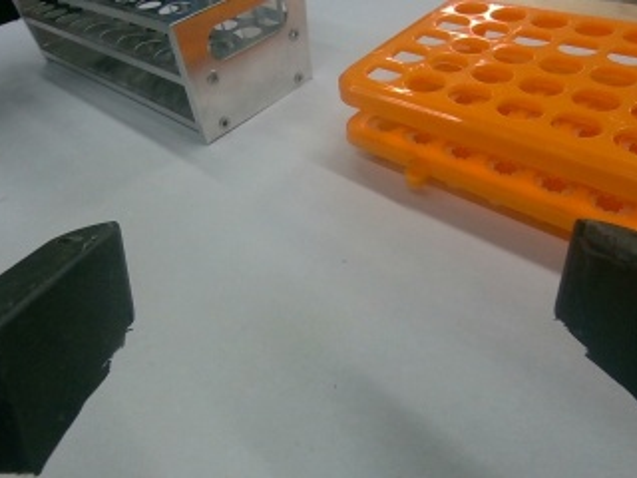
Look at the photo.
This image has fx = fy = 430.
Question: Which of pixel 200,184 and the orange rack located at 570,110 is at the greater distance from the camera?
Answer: pixel 200,184

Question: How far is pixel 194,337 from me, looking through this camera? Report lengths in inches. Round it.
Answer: 7 inches

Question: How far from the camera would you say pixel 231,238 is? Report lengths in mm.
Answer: 215 millimeters

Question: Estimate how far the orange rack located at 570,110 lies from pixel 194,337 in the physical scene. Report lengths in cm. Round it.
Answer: 18 centimeters

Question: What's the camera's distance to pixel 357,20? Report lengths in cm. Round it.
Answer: 39 centimeters

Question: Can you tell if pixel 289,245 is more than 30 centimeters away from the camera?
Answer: no

